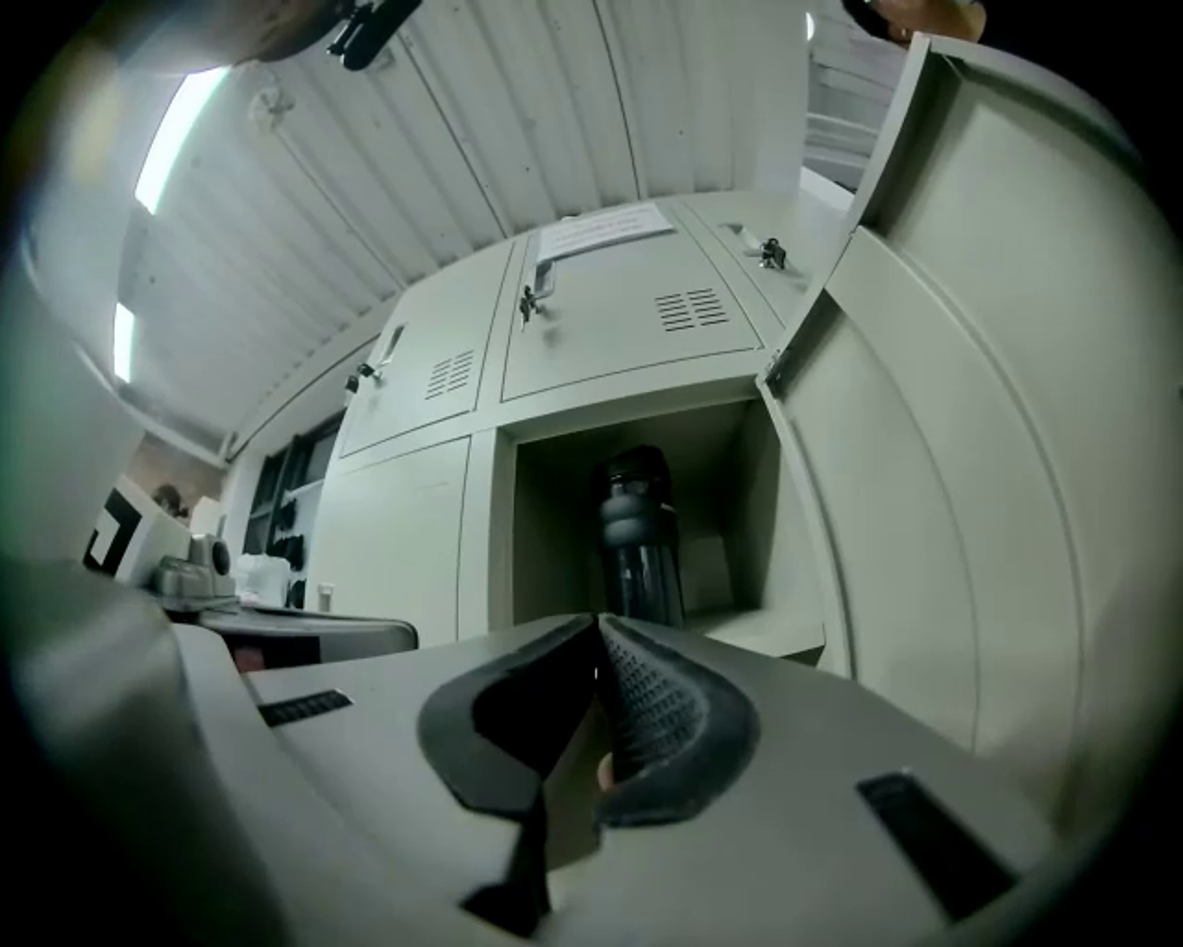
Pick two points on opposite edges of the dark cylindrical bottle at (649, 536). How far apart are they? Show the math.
Actual span ≈ 7.8 cm
Opposite edges: (600, 541), (678, 534)
Span in the image = √((678 − 600)² + (541 − 534)²) = 78 px
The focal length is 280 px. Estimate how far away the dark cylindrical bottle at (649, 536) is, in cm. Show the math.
Distance from the camera = focal length × actual span / span in the image = 280 × 7.8 / 78 = 28.0 cm
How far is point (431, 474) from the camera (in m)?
0.265
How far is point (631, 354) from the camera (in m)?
0.259
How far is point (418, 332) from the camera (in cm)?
40.2
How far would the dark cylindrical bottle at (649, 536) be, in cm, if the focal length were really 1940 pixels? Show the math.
Distance from the camera = focal length × actual span / span in the image = 1940 × 7.8 / 78 = 194.0 cm
